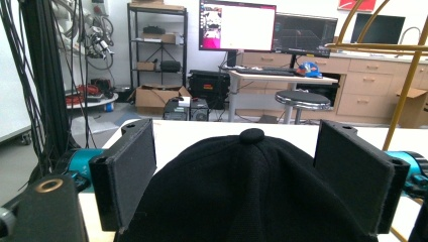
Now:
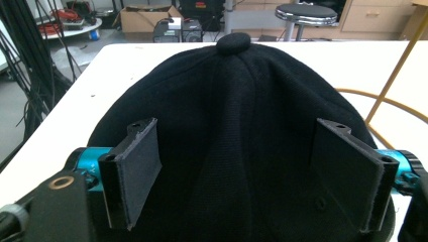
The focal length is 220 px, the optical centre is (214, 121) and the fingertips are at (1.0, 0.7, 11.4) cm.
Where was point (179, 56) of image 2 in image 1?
[208, 141]
